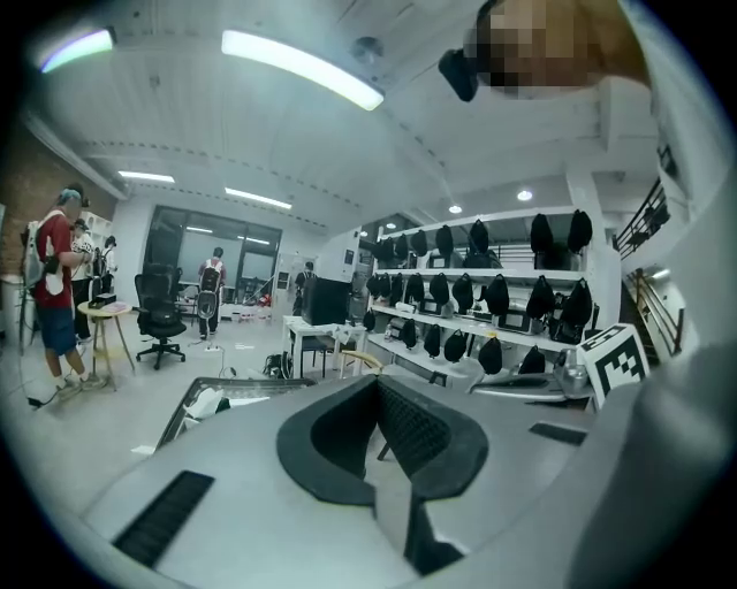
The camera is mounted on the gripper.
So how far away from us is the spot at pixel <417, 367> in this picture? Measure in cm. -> 211.8 cm
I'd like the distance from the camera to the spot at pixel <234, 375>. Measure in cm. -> 157.7 cm
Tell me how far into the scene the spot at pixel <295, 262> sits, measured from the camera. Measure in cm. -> 407.9 cm
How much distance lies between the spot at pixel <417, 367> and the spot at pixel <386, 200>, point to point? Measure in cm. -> 278.8 cm
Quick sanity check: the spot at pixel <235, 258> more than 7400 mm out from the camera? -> No
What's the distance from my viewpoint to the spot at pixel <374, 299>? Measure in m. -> 2.071 m
